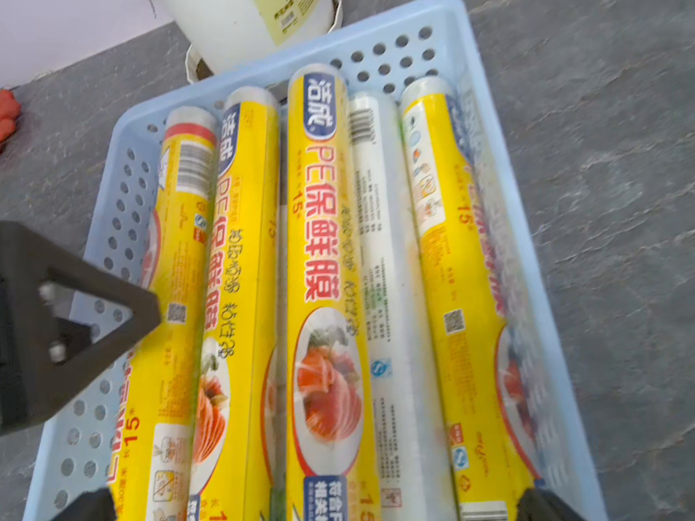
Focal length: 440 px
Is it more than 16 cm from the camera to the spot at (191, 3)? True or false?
true
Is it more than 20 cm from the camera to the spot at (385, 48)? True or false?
true
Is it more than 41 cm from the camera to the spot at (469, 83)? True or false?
false
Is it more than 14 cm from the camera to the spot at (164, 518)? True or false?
true
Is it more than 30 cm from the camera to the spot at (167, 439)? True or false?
false
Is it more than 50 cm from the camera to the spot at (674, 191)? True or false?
false
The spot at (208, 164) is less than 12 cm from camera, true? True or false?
false
